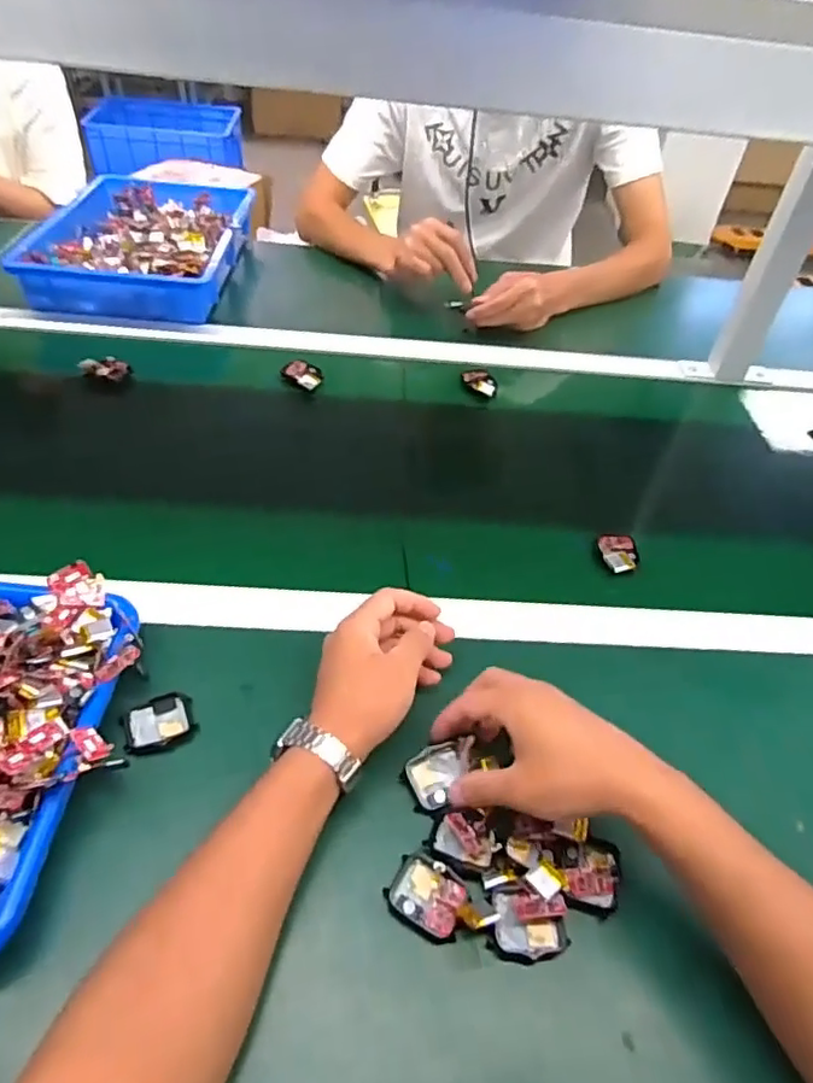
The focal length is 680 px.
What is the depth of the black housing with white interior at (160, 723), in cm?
47.8
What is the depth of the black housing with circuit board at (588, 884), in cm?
42.8
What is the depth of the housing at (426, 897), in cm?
41.5
